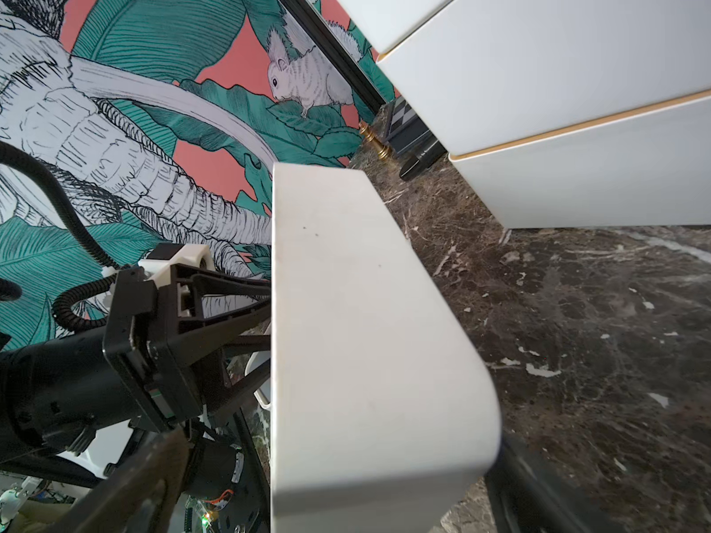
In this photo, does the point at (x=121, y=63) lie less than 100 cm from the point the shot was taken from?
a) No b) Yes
b)
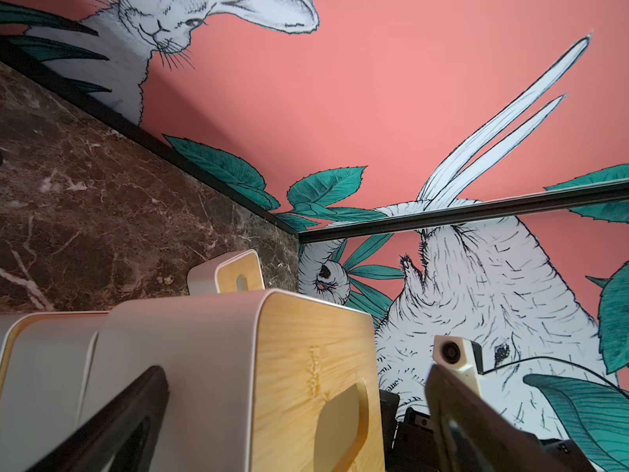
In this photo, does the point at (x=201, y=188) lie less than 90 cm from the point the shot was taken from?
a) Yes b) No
a)
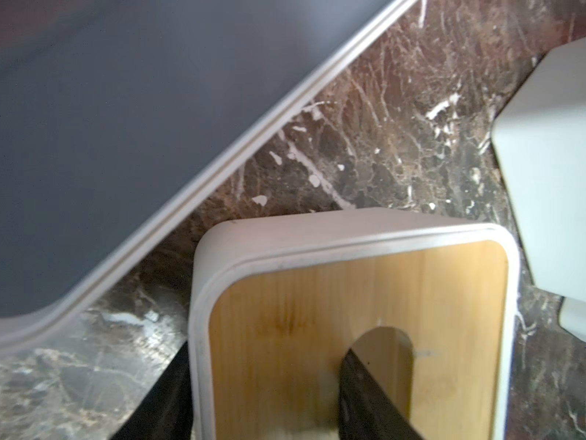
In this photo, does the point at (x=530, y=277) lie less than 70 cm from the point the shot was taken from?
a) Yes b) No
a)
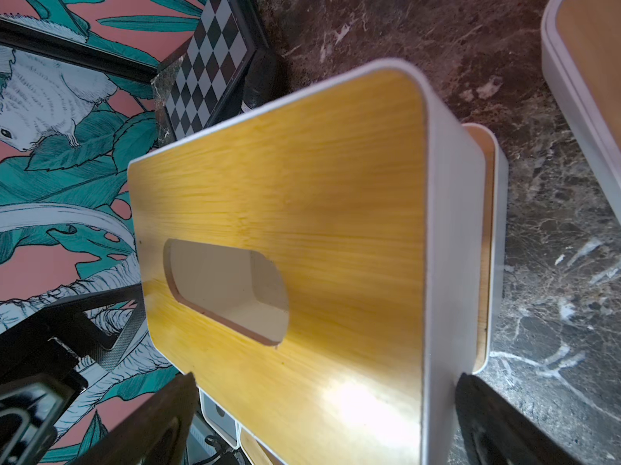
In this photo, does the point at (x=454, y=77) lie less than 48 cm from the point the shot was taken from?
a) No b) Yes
b)
